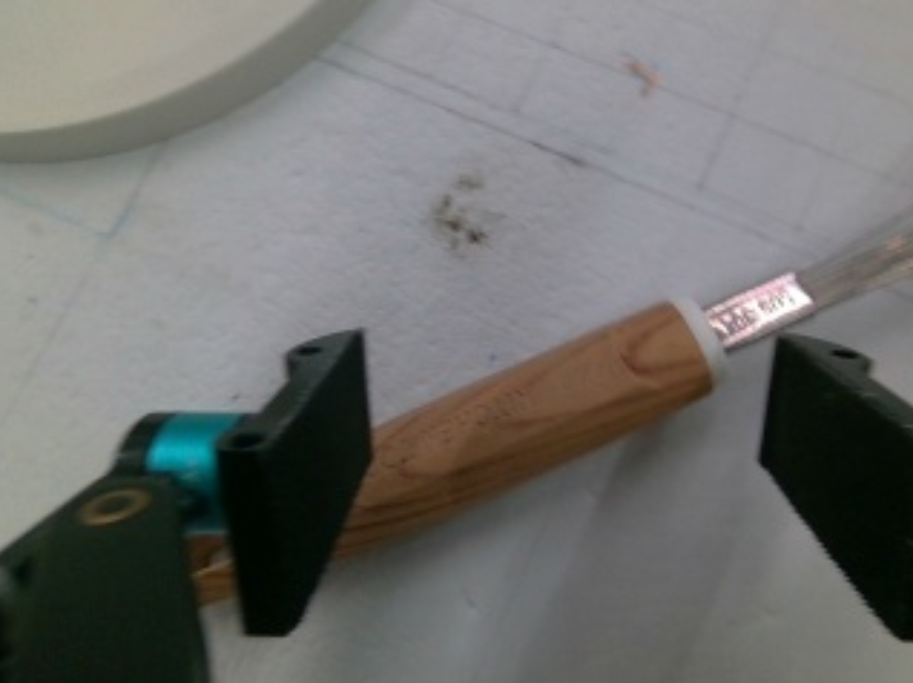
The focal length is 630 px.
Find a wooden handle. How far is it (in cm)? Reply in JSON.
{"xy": [532, 417], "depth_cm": 12.1}
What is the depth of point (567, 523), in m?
0.133
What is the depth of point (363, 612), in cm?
13.1
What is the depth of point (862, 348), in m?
0.137
